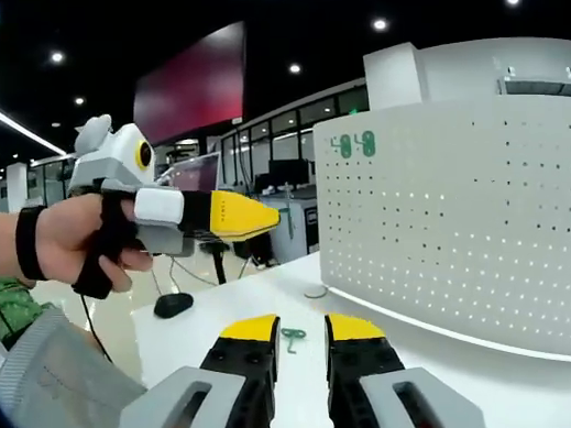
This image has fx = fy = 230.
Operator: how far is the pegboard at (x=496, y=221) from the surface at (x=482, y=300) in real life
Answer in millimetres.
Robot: ~122 millimetres
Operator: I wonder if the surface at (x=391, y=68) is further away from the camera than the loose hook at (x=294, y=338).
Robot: Yep
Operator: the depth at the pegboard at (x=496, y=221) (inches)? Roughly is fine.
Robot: The pegboard at (x=496, y=221) sits about 8 inches away.
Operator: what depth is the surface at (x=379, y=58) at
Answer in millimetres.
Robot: Around 2253 millimetres.
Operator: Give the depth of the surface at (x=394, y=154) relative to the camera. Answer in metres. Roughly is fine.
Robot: I'd say 0.33 metres.
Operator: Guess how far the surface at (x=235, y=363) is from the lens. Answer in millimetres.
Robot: Depth: 63 millimetres.
